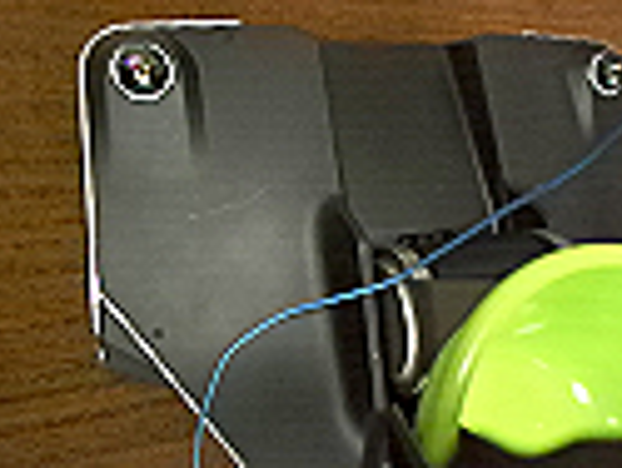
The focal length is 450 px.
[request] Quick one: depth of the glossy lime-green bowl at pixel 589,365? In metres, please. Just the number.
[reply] 0.137
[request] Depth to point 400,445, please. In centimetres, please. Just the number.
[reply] 10.1
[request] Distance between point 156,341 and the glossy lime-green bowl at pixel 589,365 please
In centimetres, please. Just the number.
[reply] 32.6
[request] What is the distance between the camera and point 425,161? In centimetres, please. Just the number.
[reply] 51.7
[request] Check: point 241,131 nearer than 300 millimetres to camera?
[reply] Nope
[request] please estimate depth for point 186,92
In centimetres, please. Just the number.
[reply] 43.0
